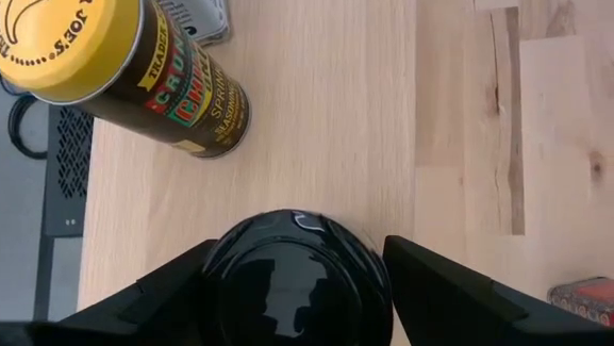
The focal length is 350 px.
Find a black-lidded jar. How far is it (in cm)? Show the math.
Pixel: (295, 291)
Edges: (203, 295), (391, 295)
Size in pixels = 391 − 203 = 188 px
True size ≈ 4.2 cm
Depth = focal length × true size ÷ size in pixels = 350 × 4.2 ÷ 188 = 7.8 cm
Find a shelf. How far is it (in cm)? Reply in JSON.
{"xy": [360, 125], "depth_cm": 17.6}
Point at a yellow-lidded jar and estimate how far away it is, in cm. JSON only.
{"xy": [108, 56], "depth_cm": 9.8}
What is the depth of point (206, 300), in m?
0.08
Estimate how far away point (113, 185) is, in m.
0.21
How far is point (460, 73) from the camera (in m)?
0.30
